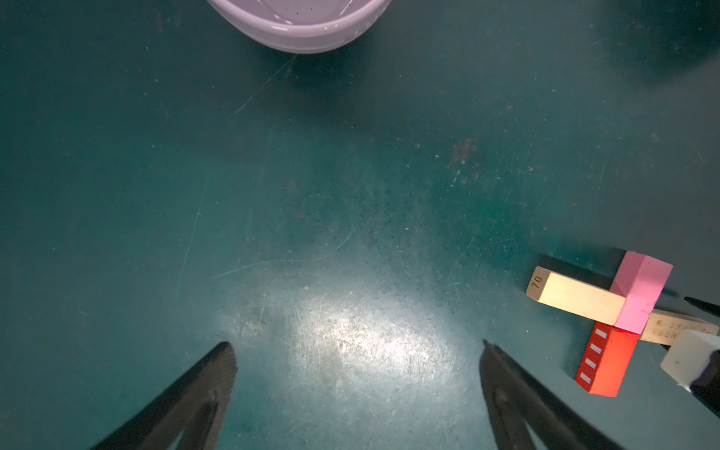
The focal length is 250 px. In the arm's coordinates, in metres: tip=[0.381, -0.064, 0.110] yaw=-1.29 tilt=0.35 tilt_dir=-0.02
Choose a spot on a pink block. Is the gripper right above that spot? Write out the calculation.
Pink block: pixel (643, 272)
Spot straight below the gripper: (343, 273)
Error right in the picture ≈ 0.238 m
Error up in the picture ≈ -0.004 m
Picture right, in the arm's axes = (cos(yaw), sin(yaw)) = (cos(-1.29), sin(-1.29)) = (0.277, -0.961)
Picture up, in the arm's axes = (-sin(yaw), cos(yaw)) = (0.961, 0.277)
Move = error right × picture right + error up × picture up = 0.238 × (0.277, -0.961) + (-0.004) × (0.961, 0.277) = (0.062, -0.230) m
Goal = tip + move = (0.381, -0.064) + (0.062, -0.230) = (0.443, -0.294) m
Length of the move = √(0.062² + (-0.230)²) = 0.238 m
Lined up (within 0.02 m)? 0.238 ≥ 0.02, so no
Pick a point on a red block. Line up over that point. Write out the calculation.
Red block: pixel (611, 345)
Spot straight below the gripper: (343, 273)
Error right in the picture ≈ 0.219 m
Error up in the picture ≈ -0.062 m
Picture right, in the arm's axes = (cos(yaw), sin(yaw)) = (cos(-1.29), sin(-1.29)) = (0.277, -0.961)
Picture up, in the arm's axes = (-sin(yaw), cos(yaw)) = (0.961, 0.277)
Move = error right × picture right + error up × picture up = 0.219 × (0.277, -0.961) + (-0.062) × (0.961, 0.277) = (0.001, -0.228) m
Goal = tip + move = (0.381, -0.064) + (0.001, -0.228) = (0.382, -0.292) m
Length of the move = √(0.001² + (-0.228)²) = 0.228 m
Lined up before the move (within 0.02 m)? 0.228 ≥ 0.02, so no
